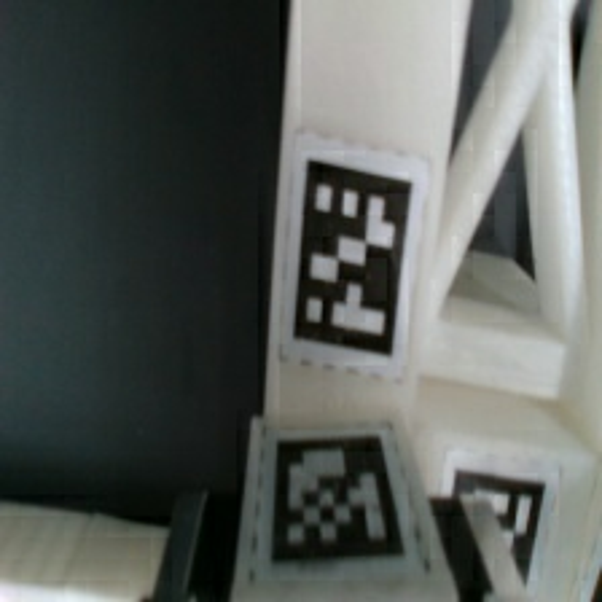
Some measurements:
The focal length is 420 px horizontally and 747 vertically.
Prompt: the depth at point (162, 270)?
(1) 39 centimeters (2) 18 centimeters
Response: (2) 18 centimeters

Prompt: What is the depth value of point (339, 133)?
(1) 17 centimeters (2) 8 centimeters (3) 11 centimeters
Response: (2) 8 centimeters

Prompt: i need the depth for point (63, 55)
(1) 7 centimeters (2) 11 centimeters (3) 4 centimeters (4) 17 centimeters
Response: (4) 17 centimeters

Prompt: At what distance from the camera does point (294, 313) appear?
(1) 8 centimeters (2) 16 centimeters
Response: (1) 8 centimeters

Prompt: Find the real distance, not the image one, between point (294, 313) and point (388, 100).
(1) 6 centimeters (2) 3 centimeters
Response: (2) 3 centimeters

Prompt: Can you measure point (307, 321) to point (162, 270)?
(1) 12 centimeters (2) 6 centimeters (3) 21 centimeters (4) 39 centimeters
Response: (1) 12 centimeters

